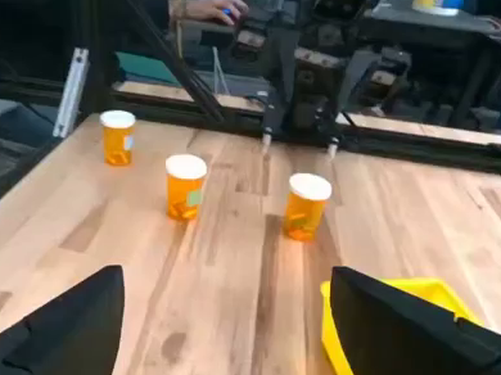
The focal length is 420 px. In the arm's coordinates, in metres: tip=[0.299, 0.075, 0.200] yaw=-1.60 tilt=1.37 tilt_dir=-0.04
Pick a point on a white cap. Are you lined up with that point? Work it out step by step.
White cap: at (310, 185)
Going straight down, the gripper lands: below the image
Gap right in the image ≈ 0.126 m
Gap up in the image ≈ 0.321 m
Image right, in the arm's axes = (cos(yaw), sin(yaw)) = (cos(-1.60), sin(-1.60)) = (-0.029, -1.000)
Image up, in the arm's axes = (-sin(yaw), cos(yaw)) = (1.000, -0.029)
Move = gap right · image right + gap up · image up = 0.126 · (-0.029, -1.000) + 0.321 · (1.000, -0.029) = (0.317, -0.135) m
Target = tip + move = (0.299, 0.075) + (0.317, -0.135) = (0.616, -0.060) m
Length of the move = √(0.317² + (-0.135)²) = 0.345 m
Lined up (within 0.02 m)? 0.345 ≥ 0.02, so no
